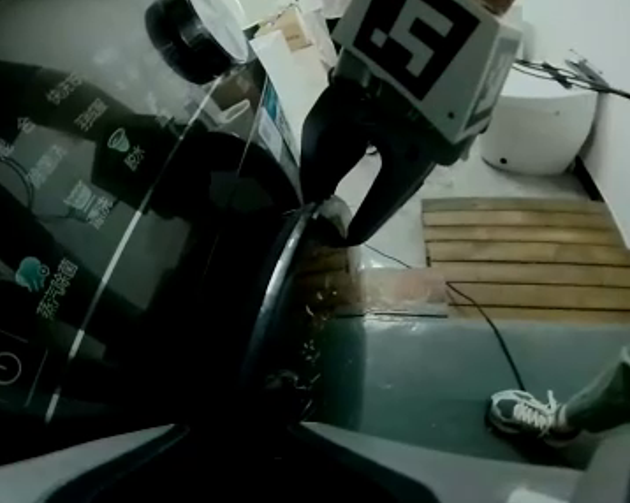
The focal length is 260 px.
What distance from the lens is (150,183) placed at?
0.09 meters

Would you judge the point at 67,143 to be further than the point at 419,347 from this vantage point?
No

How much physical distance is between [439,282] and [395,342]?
248 mm

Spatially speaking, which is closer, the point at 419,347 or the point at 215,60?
the point at 215,60

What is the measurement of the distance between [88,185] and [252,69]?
0.19 metres

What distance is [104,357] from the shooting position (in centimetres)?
6.1

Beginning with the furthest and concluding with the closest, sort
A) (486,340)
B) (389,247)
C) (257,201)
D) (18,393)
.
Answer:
(389,247), (486,340), (257,201), (18,393)

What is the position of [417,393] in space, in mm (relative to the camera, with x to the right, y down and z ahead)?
(298, 370, 673)

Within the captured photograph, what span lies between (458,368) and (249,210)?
2.541 ft

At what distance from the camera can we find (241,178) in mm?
158

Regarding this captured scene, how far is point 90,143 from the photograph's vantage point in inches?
2.58

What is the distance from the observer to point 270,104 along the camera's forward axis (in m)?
0.22

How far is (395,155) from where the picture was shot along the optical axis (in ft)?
0.65

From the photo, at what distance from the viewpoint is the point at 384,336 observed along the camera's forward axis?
2.613 ft

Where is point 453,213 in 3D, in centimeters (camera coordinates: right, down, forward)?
(64.5, -18.5, 125.9)

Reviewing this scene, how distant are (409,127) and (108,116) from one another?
6.86 inches

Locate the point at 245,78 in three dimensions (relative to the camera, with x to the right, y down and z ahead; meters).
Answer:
(-0.045, -0.133, 0.184)

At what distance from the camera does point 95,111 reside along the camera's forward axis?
6.8cm

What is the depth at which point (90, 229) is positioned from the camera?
0.06 metres

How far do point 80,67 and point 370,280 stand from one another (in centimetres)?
92.5

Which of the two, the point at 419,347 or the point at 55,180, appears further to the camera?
the point at 419,347

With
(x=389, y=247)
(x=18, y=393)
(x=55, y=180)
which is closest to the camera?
(x=18, y=393)

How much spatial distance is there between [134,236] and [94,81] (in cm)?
6.0
